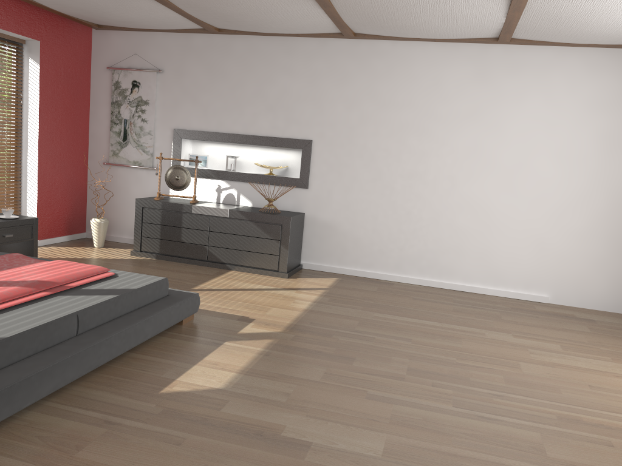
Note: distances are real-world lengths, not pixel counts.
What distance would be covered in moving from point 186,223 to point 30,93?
208 cm

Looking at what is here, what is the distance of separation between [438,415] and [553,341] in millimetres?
1806

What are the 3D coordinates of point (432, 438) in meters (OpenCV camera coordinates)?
(0.54, 0.92, 2.41)

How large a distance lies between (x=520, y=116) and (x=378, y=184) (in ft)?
4.88

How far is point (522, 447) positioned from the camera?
2403mm

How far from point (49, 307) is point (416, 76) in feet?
13.1

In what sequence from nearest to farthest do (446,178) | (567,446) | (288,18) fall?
(567,446)
(288,18)
(446,178)

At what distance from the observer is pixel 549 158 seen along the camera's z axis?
508 centimetres

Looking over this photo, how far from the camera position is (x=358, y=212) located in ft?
18.4

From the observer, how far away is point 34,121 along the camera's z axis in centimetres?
553

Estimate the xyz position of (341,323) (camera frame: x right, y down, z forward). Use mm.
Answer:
(227, 669, 3993)

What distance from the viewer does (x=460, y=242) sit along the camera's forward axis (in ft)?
17.6

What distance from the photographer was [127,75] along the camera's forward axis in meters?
6.07

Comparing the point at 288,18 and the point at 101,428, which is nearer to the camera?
the point at 101,428

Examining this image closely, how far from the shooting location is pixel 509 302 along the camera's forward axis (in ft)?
16.8

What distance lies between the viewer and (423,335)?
3.86 meters

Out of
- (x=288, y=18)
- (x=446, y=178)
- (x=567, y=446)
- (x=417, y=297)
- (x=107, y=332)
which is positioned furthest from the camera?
(x=446, y=178)

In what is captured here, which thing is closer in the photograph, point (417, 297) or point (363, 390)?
point (363, 390)

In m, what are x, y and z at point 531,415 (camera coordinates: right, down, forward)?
(1.12, 0.93, 2.74)

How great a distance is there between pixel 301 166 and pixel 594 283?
3079 mm

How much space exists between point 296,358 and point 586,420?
1574mm

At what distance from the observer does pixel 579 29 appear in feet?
13.3
